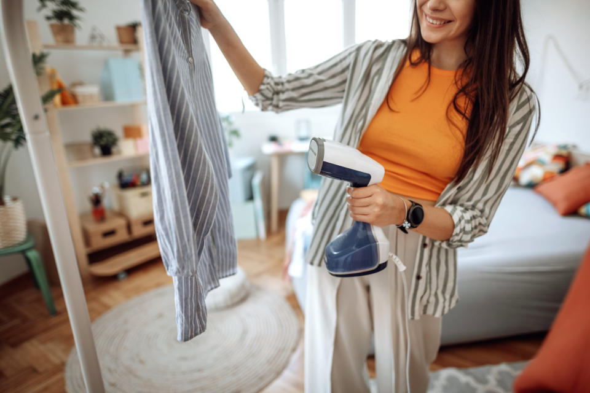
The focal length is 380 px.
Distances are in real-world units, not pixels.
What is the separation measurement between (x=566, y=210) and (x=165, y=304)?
6.97 ft

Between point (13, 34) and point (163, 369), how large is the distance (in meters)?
1.41

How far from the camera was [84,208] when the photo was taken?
2.59 meters

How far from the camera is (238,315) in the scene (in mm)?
1933

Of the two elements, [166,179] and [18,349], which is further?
[18,349]

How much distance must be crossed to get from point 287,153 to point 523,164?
5.08ft

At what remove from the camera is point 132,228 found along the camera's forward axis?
2408 mm

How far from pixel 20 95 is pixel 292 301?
1667 mm

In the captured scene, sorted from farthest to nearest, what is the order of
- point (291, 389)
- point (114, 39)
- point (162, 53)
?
point (114, 39), point (291, 389), point (162, 53)

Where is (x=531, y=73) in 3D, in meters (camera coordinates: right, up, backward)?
(1.63, 0.85, -2.64)

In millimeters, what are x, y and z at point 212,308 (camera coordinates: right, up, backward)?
(-422, -577, -1965)

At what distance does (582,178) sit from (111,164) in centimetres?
285

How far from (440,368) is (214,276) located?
116 cm

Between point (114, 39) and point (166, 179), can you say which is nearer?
point (166, 179)

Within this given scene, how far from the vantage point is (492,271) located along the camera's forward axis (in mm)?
1543

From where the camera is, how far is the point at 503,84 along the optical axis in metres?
0.77

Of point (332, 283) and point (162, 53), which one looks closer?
point (162, 53)

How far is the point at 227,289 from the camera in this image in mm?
1956

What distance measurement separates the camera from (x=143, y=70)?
2404mm

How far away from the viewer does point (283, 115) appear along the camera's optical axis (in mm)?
3139

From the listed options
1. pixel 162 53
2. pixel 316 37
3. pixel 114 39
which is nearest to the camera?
pixel 162 53

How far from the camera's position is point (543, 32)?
7.86ft

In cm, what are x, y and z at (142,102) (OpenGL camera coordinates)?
(-94, 58, -234)
